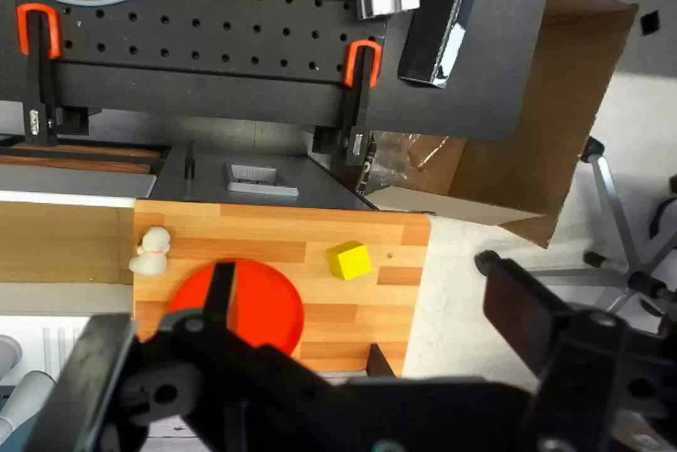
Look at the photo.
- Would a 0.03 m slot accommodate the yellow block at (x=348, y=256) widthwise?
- no
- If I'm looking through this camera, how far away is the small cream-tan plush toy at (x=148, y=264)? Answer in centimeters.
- Approximately 53.4 cm.
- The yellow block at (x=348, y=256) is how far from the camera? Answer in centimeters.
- Maybe 58.1 cm.
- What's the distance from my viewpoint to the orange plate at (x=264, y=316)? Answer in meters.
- About 0.617 m.
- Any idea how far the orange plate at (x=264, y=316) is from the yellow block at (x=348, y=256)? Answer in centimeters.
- Close to 14.0 cm.
